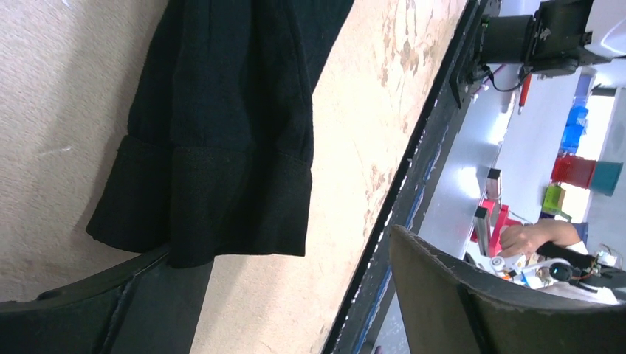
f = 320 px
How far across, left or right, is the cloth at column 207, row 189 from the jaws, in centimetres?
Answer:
Probably 3.2 cm left.
